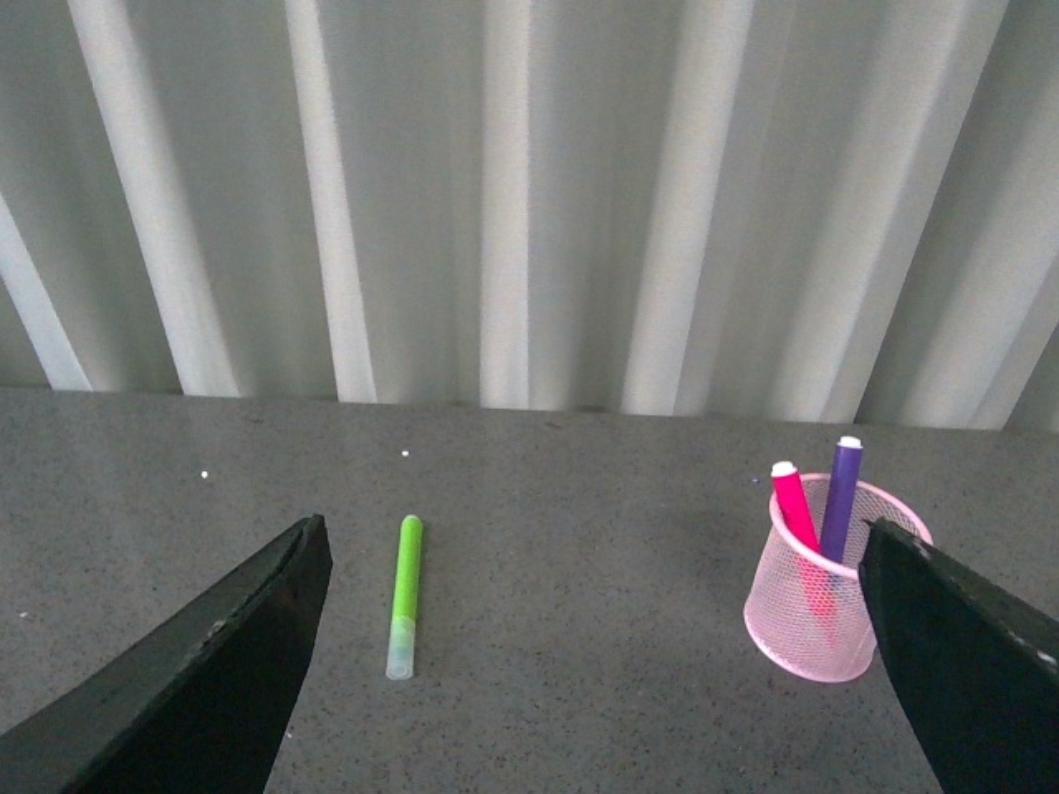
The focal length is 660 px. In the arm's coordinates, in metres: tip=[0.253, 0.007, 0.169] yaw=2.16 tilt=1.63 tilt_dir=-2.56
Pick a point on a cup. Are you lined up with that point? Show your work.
Cup: pixel (811, 621)
Going straight down, the gripper lands: below the image
Offset right in the image ≈ 0.166 m
Offset up in the image ≈ 0.208 m
Image right, in the arm's axes = (cos(yaw), sin(yaw)) = (cos(2.16), sin(2.16)) = (-0.556, 0.831)
Image up, in the arm's axes = (-sin(yaw), cos(yaw)) = (-0.831, -0.556)
Move = offset right · image right + offset up · image up = 0.166 · (-0.556, 0.831) + 0.208 · (-0.831, -0.556) = (-0.265, 0.022) m
Target = tip + move = (0.253, 0.007) + (-0.265, 0.022) = (-0.012, 0.029) m
Distance to move = √((-0.265)² + 0.022²) = 0.266 m
Lined up (within 0.02 m)? 0.266 ≥ 0.02, so no
